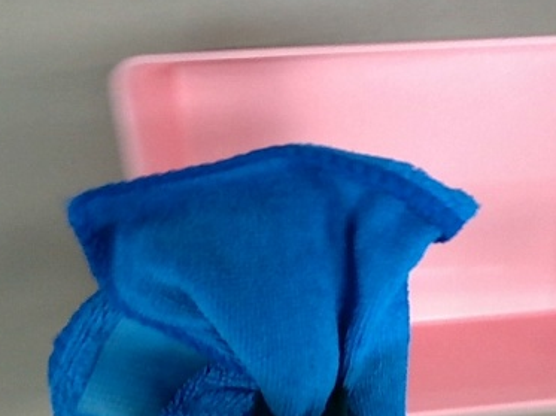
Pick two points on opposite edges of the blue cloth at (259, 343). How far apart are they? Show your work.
Physical span ~ 8.6 cm
Opposite edges: (87, 300), (406, 380)
Span in pixels = sqrt((406 - 87)**2 + (380 - 300)**2) = 329 px
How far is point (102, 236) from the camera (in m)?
0.145
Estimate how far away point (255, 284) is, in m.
0.136
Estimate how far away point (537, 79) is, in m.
0.398
